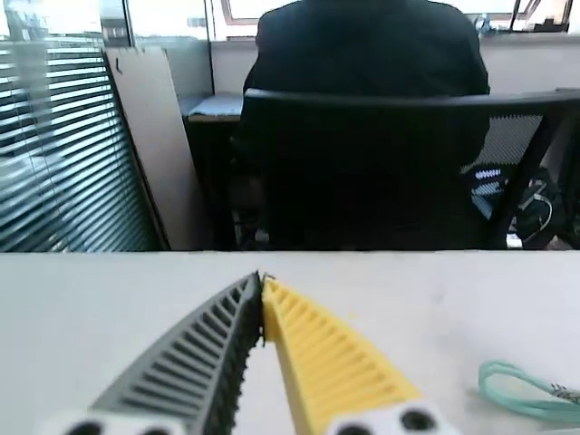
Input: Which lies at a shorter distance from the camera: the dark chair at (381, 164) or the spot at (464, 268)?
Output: spot at (464, 268)
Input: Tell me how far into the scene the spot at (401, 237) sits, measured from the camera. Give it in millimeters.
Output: 796
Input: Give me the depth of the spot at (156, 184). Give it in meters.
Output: 1.127
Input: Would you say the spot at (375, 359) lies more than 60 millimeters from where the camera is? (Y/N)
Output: Y
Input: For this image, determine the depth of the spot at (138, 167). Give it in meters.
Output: 1.063
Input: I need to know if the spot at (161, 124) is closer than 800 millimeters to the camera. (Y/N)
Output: N
